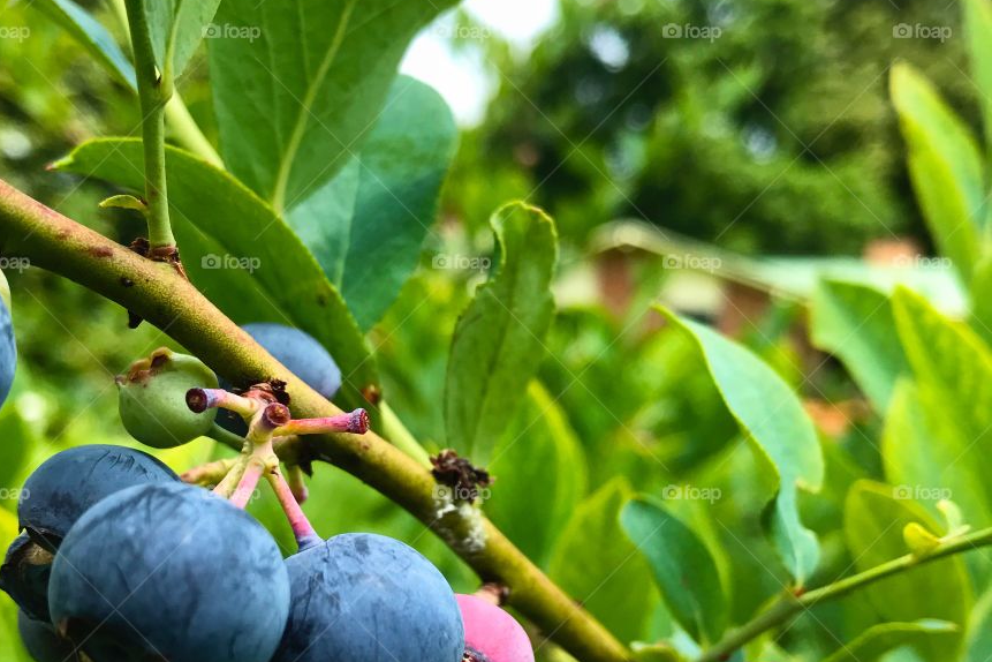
Camera distance of the unripe green berry at (165,399)?
about 13.3 centimetres
What's the z-distance of the blueberry at (166,597) from the camera?
about 11.7 centimetres
